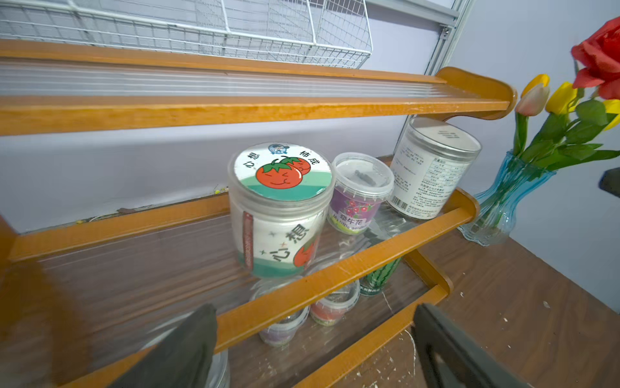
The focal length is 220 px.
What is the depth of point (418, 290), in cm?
38.2
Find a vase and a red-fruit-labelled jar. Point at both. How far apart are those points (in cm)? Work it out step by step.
Vase: at (520, 177), depth ≈ 41.8 cm
Red-fruit-labelled jar: at (365, 178), depth ≈ 22.5 cm
Offset across the image ≈ 34.5 cm
Depth offset = 41.8 − 22.5 = 19.3 cm
Distance = √(offset across the image² + depth offset²) = √(34.5² + 19.3²) = 39.5 cm
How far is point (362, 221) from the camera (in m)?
0.235
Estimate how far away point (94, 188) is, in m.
0.383
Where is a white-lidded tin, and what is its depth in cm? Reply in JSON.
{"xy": [438, 150], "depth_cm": 23.7}
